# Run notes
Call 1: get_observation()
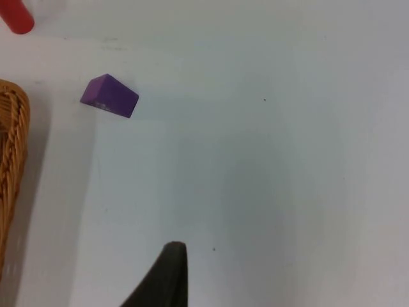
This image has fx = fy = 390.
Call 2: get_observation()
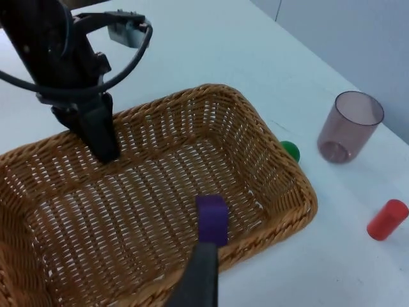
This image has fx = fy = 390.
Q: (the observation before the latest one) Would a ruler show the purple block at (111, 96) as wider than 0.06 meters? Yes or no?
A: no
